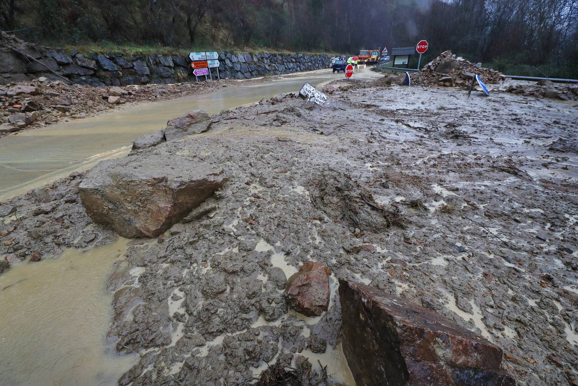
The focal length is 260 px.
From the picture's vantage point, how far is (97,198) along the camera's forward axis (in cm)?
267

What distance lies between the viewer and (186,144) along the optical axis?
4.76 metres

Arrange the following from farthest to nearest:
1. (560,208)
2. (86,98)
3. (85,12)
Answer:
(85,12), (86,98), (560,208)

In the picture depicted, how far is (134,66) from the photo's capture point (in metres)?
14.3

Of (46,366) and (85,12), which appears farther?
(85,12)

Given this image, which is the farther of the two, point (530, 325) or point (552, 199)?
point (552, 199)

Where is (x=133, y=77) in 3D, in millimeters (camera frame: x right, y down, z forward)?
(-8573, -6350, 14211)

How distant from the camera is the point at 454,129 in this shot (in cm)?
562

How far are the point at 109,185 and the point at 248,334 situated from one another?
6.92 ft

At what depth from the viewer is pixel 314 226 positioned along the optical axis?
262cm

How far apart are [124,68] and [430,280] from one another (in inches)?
678

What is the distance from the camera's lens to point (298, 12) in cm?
4162

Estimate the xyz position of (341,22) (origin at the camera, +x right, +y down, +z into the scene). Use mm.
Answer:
(10321, -33406, 50625)

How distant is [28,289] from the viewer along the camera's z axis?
2.11 meters

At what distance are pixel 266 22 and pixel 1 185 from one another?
34.8 m

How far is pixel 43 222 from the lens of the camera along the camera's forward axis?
2.79m

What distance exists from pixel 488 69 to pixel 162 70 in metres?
18.6

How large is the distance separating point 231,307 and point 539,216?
319 centimetres

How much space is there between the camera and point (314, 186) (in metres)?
3.25

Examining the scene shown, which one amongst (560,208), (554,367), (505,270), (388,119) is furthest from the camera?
(388,119)

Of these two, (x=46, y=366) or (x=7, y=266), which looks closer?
(x=46, y=366)

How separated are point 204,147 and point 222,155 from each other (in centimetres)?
59

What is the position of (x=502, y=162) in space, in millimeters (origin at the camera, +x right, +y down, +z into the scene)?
(3276, -464, 3957)
